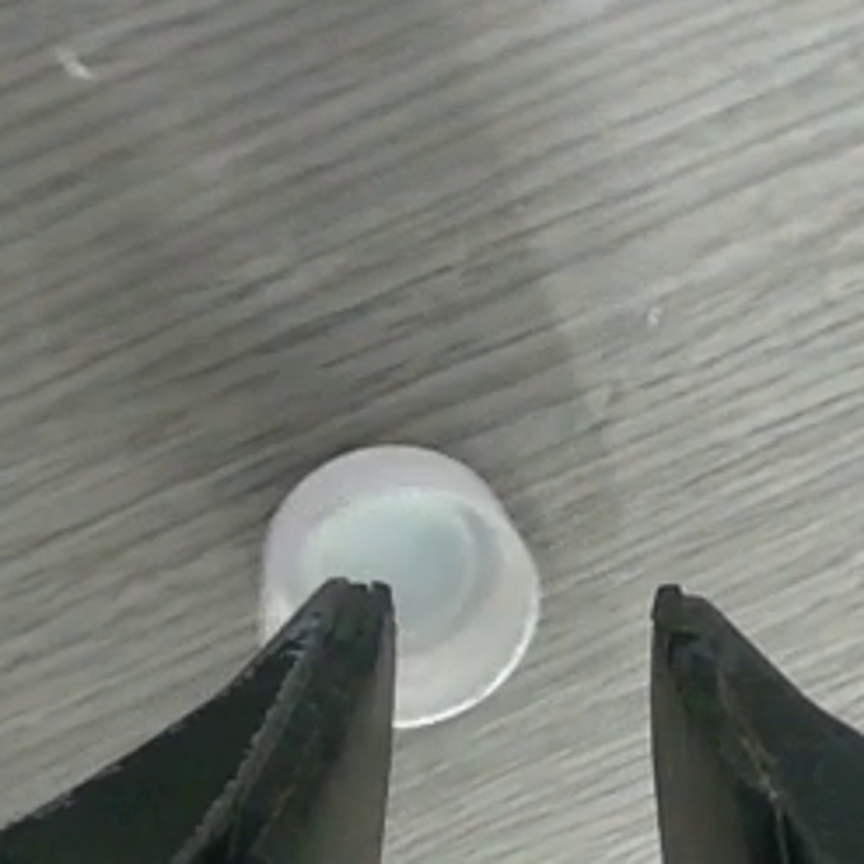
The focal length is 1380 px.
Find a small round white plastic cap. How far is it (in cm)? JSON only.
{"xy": [400, 515], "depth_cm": 16.2}
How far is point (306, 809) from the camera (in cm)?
8.6
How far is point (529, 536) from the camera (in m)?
0.171
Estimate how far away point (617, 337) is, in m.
0.164
